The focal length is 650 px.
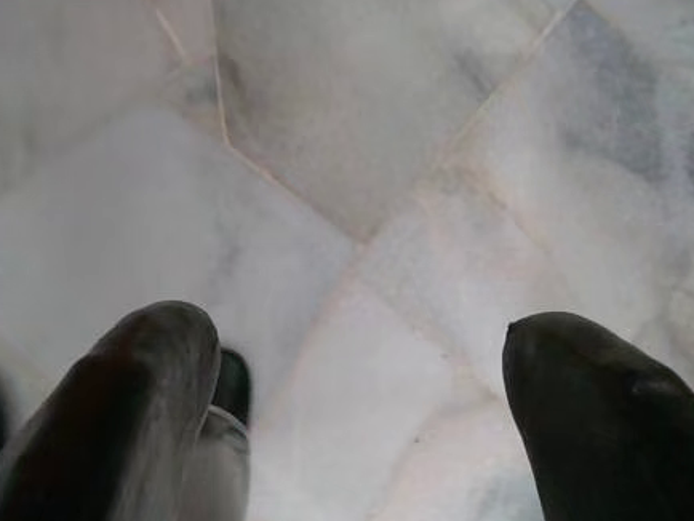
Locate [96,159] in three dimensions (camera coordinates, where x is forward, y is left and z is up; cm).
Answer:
(62.0, 24.8, 10.0)

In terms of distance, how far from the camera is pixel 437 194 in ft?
2.153

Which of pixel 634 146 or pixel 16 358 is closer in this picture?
pixel 16 358

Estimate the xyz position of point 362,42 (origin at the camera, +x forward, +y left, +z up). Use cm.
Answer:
(65.1, -1.3, 21.7)

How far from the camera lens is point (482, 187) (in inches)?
26.04

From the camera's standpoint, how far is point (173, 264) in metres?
0.624

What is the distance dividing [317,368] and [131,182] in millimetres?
260

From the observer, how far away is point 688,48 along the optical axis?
0.684 m

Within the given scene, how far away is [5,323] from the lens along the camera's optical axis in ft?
1.990

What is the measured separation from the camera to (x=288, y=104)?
64.1 centimetres

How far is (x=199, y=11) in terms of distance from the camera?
2.075ft

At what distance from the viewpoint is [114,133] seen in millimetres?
622

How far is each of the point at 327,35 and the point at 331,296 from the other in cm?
25.9

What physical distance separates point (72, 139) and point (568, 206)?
19.76 inches

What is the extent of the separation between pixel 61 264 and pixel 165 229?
0.108m

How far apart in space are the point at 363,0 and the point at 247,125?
171mm

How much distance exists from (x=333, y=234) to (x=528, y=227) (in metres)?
0.200

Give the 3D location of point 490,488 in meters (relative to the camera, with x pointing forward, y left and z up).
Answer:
(0.669, -0.149, -0.240)

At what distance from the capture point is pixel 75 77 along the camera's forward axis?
2.032ft

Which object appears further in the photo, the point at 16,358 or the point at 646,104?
the point at 646,104
